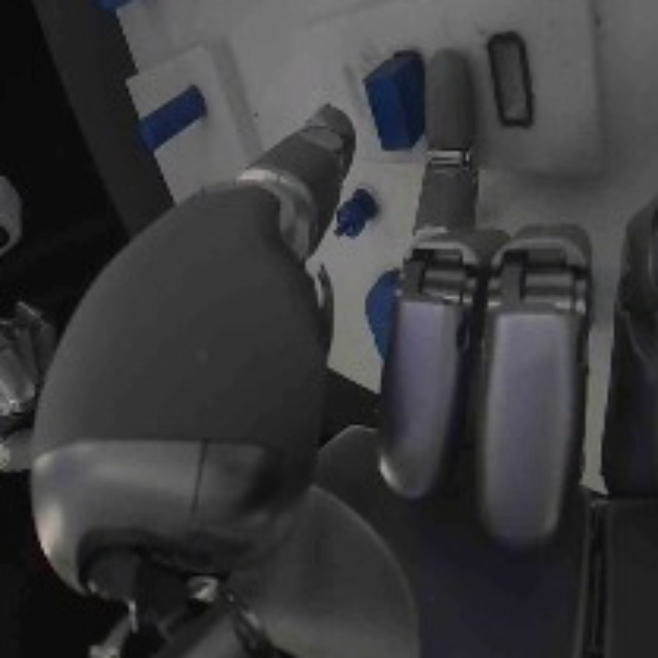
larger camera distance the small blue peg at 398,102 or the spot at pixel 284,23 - The spot at pixel 284,23.
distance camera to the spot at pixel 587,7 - 79 millimetres.
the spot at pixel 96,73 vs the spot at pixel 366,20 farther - The spot at pixel 96,73.
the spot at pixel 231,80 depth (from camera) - 211 millimetres.
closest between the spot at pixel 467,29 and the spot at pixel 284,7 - The spot at pixel 467,29.
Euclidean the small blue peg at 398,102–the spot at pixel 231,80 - 127 millimetres.
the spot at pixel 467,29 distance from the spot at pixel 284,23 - 94 millimetres.
